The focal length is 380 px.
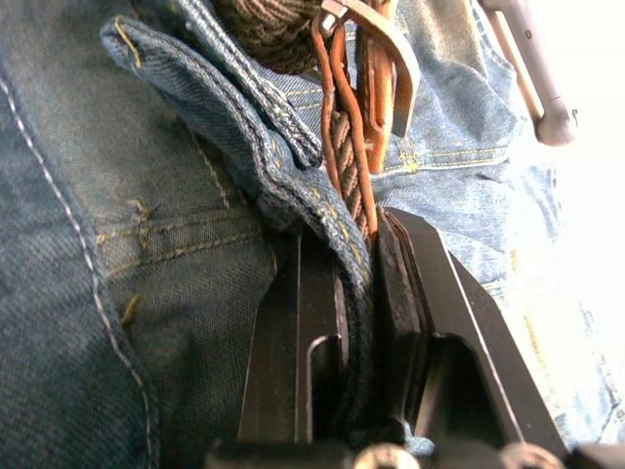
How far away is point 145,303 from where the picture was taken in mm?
79

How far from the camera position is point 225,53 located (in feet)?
0.251

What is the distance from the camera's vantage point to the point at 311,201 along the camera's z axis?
7.0cm

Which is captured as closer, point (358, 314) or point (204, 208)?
point (358, 314)

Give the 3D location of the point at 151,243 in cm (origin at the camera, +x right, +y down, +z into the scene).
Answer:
(-3.5, 0.3, 8.4)

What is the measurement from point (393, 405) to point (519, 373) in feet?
0.069

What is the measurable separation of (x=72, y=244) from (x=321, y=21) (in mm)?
69

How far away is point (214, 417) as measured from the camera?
0.077 meters

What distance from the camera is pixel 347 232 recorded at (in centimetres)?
6.9

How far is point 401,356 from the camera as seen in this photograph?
0.060 m

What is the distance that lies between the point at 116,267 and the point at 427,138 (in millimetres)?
134

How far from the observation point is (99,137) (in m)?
0.088

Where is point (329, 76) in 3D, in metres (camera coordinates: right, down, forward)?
(0.004, -0.032, 0.080)

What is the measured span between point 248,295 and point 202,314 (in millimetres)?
11

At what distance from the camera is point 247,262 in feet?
0.307

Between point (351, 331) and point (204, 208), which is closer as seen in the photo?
point (351, 331)

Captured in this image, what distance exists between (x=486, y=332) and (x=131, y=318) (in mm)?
66

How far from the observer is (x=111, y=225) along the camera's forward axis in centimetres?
7.9

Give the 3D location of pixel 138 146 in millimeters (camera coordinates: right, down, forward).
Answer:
(-42, -21, 93)

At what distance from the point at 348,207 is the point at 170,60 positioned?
4.4cm
